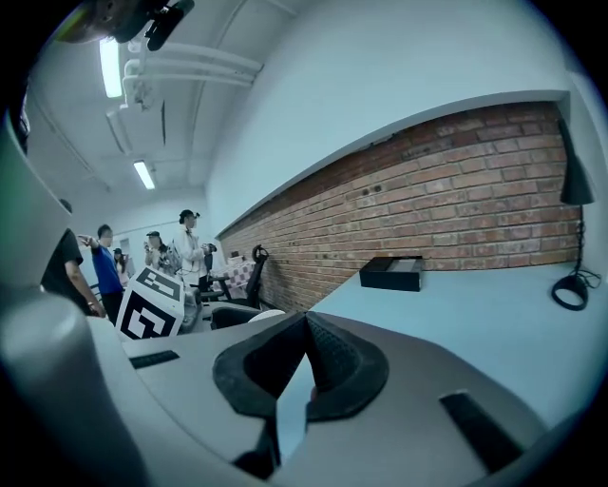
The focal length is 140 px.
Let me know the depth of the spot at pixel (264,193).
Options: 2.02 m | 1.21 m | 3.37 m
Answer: 1.21 m
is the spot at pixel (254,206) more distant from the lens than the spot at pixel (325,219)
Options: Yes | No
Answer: Yes
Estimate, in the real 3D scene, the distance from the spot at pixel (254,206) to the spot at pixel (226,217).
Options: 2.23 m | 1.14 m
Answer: 1.14 m
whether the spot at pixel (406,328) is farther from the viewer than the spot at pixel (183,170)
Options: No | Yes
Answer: No
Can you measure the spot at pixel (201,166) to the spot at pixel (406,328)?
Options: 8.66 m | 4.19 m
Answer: 4.19 m
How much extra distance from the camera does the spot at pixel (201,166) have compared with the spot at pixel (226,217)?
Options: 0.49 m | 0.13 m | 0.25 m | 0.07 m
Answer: 0.49 m
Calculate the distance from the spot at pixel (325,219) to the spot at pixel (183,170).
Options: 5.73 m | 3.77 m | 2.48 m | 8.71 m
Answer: 3.77 m
